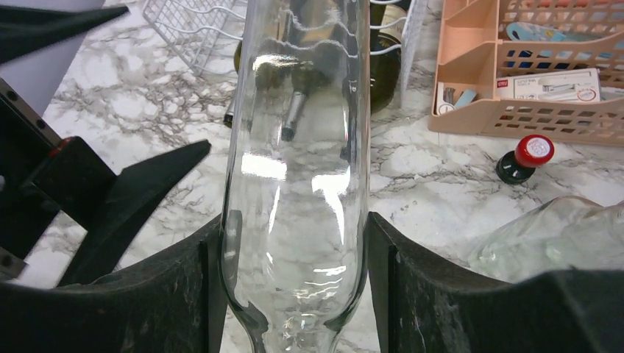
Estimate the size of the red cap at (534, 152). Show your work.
Real size ~ 3.6 cm
Edge pixels: (534, 134), (534, 167)
Apparent size = 167 - 134 = 33 px
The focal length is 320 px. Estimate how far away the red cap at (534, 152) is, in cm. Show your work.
Distance from the camera = focal length * real size / apparent size = 320 * 3.6 / 33 = 34.9 cm
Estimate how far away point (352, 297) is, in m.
0.12
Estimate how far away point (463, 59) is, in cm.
42.3
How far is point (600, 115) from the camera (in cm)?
35.1
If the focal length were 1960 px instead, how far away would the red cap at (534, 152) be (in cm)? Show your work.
Distance from the camera = focal length * real size / apparent size = 1960 * 3.6 / 33 = 213.8 cm
